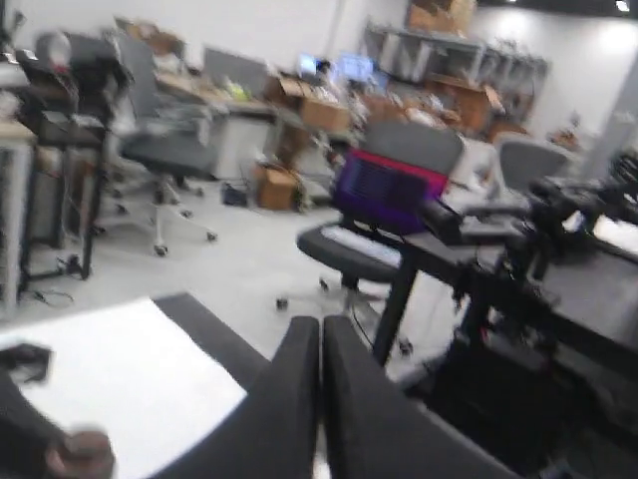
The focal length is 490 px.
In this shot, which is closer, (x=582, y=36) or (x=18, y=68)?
(x=18, y=68)

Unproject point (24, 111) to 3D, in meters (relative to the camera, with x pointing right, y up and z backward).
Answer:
(-1.061, 0.380, -1.766)

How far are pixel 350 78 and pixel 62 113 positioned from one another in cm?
426.7

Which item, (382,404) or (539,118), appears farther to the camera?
(539,118)

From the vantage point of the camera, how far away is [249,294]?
238.4 centimetres

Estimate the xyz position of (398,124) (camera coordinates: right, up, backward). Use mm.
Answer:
(363, 431, -2262)

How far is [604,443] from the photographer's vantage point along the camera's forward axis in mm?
1667

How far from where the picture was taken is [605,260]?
1.629 m

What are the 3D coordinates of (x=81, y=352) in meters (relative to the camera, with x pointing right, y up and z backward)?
(-0.320, -0.182, -0.660)

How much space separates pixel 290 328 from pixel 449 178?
2.007 metres

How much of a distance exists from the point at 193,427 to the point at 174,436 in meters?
0.025

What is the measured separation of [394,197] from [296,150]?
1836mm

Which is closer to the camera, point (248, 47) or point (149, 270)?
point (149, 270)

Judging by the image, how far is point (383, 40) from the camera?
600.0 centimetres

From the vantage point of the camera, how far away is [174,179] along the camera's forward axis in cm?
288.4

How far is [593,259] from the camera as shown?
161.3 cm

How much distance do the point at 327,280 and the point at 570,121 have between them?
3.873 m

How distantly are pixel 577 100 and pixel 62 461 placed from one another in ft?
18.852

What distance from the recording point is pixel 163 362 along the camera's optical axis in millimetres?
676

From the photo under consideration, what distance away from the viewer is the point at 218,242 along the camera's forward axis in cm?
288.6

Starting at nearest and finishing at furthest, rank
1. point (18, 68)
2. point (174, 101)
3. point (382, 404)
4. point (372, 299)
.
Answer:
point (382, 404) < point (18, 68) < point (372, 299) < point (174, 101)

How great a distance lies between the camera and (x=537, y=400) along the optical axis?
1.586 metres

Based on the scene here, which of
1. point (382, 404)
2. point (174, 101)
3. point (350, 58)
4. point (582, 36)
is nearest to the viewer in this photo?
point (382, 404)
